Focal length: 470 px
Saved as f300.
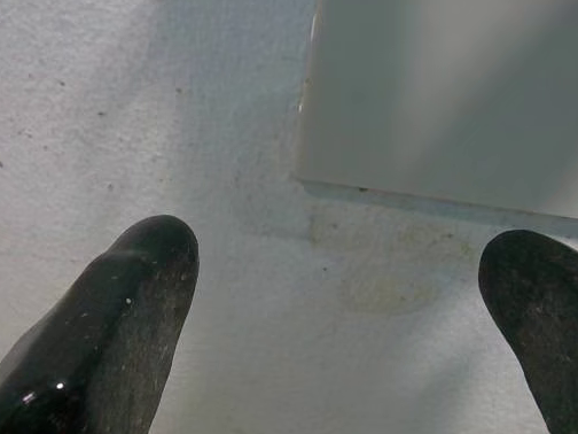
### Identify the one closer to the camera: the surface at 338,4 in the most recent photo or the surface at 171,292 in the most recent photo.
surface at 171,292 in the most recent photo

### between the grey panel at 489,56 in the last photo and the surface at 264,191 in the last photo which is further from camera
surface at 264,191 in the last photo

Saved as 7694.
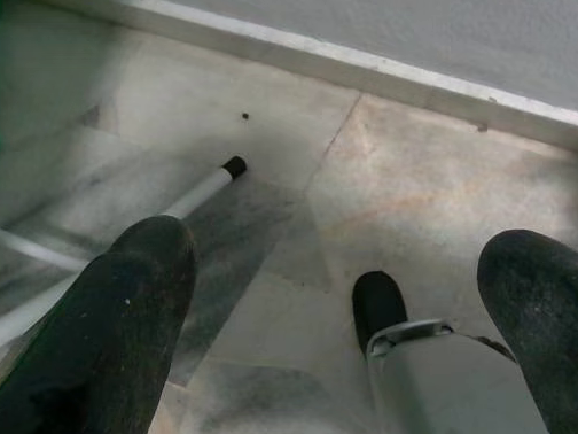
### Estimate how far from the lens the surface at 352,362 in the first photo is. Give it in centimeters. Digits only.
19.8

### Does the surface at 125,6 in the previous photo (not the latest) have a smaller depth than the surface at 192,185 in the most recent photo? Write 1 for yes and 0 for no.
1

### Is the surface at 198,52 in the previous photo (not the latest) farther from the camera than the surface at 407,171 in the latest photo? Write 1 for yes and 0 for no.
0

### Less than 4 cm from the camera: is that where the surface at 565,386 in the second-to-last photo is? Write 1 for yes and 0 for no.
0

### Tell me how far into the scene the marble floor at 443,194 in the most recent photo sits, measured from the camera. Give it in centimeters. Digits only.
63.2

